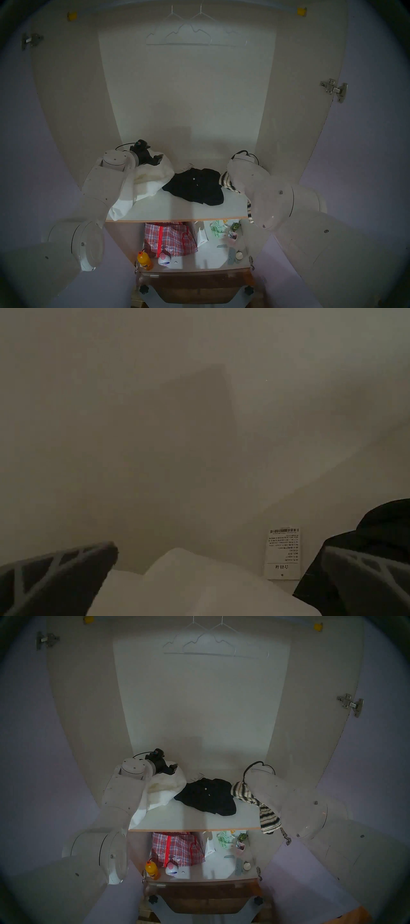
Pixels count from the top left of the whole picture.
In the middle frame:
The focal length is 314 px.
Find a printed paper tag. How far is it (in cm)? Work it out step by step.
Position in the image: (284, 552)
Edges: (264, 554), (301, 553)
Size in pixels = sqrt((301 - 264)^2 + (554 - 553)^2) = 37 px
Actual size ≈ 5.2 cm
Depth = focal length * actual size / size in pixels = 314 * 5.2 / 37 = 44.1 cm
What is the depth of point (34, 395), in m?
0.32
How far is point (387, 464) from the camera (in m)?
0.56
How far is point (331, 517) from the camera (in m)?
0.49
